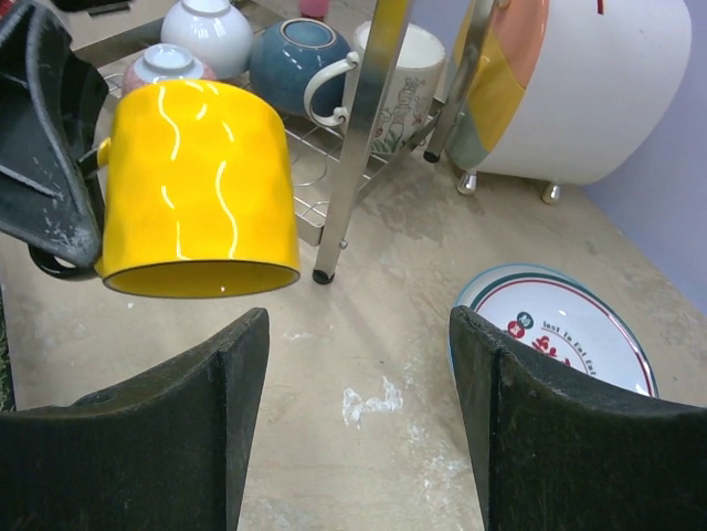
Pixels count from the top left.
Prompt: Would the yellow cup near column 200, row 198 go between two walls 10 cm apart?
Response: yes

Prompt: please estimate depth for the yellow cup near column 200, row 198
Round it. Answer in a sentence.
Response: The distance from the camera to the yellow cup near column 200, row 198 is 17 cm.

